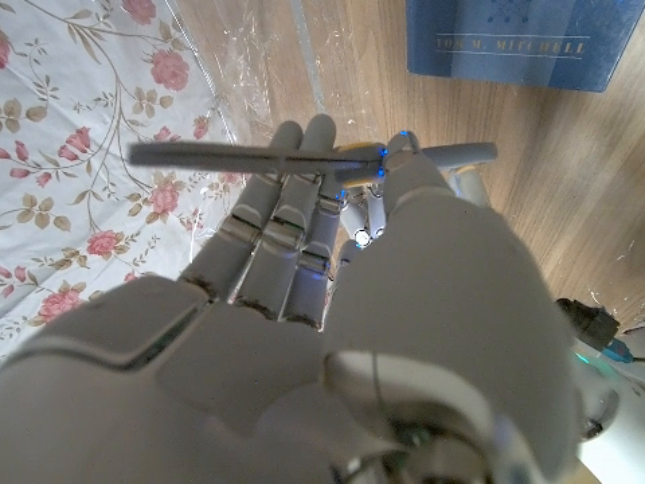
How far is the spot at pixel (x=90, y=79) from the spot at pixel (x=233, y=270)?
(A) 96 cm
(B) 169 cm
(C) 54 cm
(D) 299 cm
(C) 54 cm
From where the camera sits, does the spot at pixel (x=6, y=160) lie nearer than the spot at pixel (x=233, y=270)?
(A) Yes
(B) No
(B) No
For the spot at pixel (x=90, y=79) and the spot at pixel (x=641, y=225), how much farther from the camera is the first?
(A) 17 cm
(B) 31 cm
(A) 17 cm
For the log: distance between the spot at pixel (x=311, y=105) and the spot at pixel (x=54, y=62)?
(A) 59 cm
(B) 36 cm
(B) 36 cm
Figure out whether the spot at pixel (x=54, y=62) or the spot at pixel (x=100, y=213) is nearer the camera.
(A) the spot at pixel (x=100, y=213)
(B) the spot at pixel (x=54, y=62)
(B) the spot at pixel (x=54, y=62)
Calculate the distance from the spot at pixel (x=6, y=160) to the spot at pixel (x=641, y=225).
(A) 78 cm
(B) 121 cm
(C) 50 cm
(A) 78 cm
